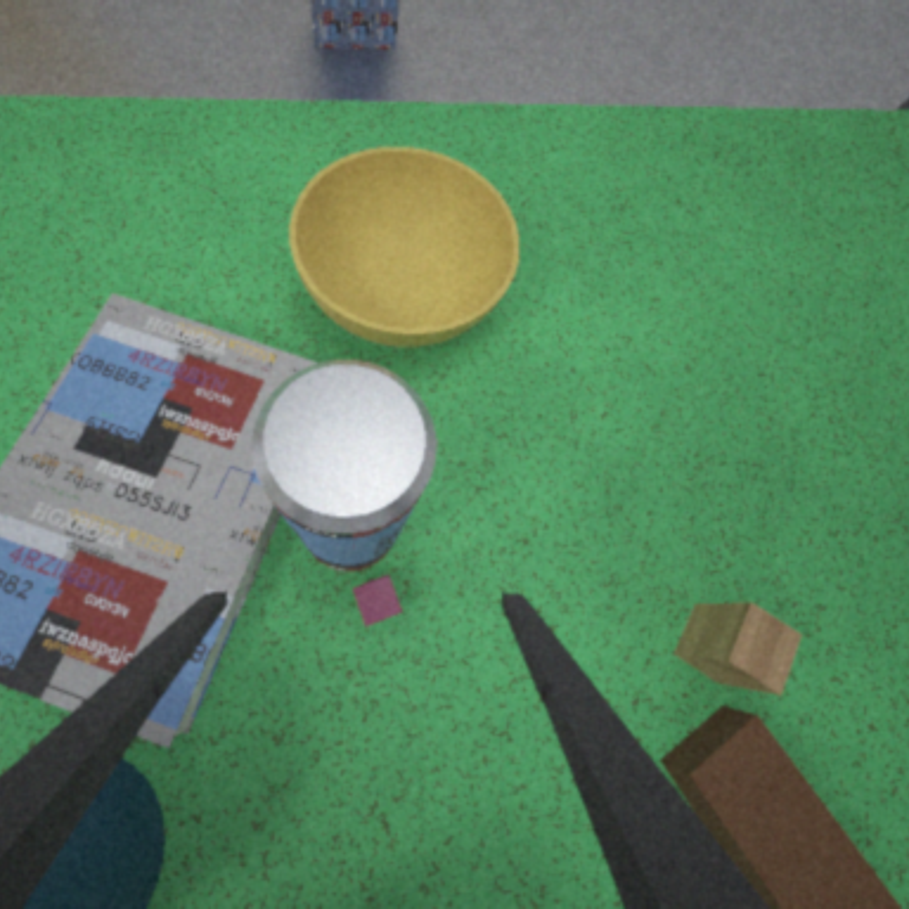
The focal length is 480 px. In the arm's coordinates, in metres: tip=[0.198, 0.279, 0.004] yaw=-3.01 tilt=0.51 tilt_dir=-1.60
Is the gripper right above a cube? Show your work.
Cube: at (377, 600)
Going straight down, the gripper lands at: (360, 604)
Error right in the image ≈ 0.008 m
Error up in the image ≈ 0.002 m
Image right, in the arm's axes = (cos(yaw), sin(yaw)) = (cos(-3.01), sin(-3.01)) = (-0.991, -0.131)
Image up, in the arm's axes = (-sin(yaw), cos(yaw)) = (0.131, -0.991)
Move = error right × image right + error up × image up = 0.008 × (-0.991, -0.131) + 0.002 × (0.131, -0.991) = (-0.008, -0.003) m
Target = tip + move = (0.198, 0.279) + (-0.008, -0.003) = (0.190, 0.276) m
Length of the move = √((-0.008)² + (-0.003)²) = 0.009 m
Lined up (within 0.02 m)? 0.009 < 0.02, so yes
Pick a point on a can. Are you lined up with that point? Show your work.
Can: at (344, 458)
Going straight down, the gripper lands at: (360, 604)
Error right in the image ≈ -0.006 m
Error up in the image ≈ 0.037 m
Image right, in the arm's axes = (cos(yaw), sin(yaw)) = (cos(-3.01), sin(-3.01)) = (-0.991, -0.131)
Image up, in the arm's axes = (-sin(yaw), cos(yaw)) = (0.131, -0.991)
Move = error right × image right + error up × image up = -0.006 × (-0.991, -0.131) + 0.037 × (0.131, -0.991) = (0.011, -0.036) m
Target = tip + move = (0.198, 0.279) + (0.011, -0.036) = (0.209, 0.243) m
Length of the move = √(0.011² + (-0.036)²) = 0.038 m
Lined up (within 0.02 m)? 0.038 ≥ 0.02, so no
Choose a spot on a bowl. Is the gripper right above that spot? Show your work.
Bowl: at (403, 245)
Going straight down, the gripper lands at: (360, 604)
Error right in the image ≈ 0.024 m
Error up in the image ≈ 0.227 m
Image right, in the arm's axes = (cos(yaw), sin(yaw)) = (cos(-3.01), sin(-3.01)) = (-0.991, -0.131)
Image up, in the arm's axes = (-sin(yaw), cos(yaw)) = (0.131, -0.991)
Move = error right × image right + error up × image up = 0.024 × (-0.991, -0.131) + 0.227 × (0.131, -0.991) = (0.006, -0.228) m
Target = tip + move = (0.198, 0.279) + (0.006, -0.228) = (0.204, 0.051) m
Length of the move = √(0.006² + (-0.228)²) = 0.228 m
Lined up (within 0.02 m)? 0.228 ≥ 0.02, so no
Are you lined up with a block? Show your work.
Block: at (739, 647)
Going straight down, the gripper lands at: (360, 604)
Error right in the image ≈ 0.172 m
Error up in the image ≈ -0.019 m
Image right, in the arm's axes = (cos(yaw), sin(yaw)) = (cos(-3.01), sin(-3.01)) = (-0.991, -0.131)
Image up, in the arm's axes = (-sin(yaw), cos(yaw)) = (0.131, -0.991)
Move = error right × image right + error up × image up = 0.172 × (-0.991, -0.131) + (-0.019) × (0.131, -0.991) = (-0.173, -0.004) m
Target = tip + move = (0.198, 0.279) + (-0.173, -0.004) = (0.025, 0.275) m
Length of the move = √((-0.173)² + (-0.004)²) = 0.173 m
Lined up (within 0.02 m)? 0.173 ≥ 0.02, so no
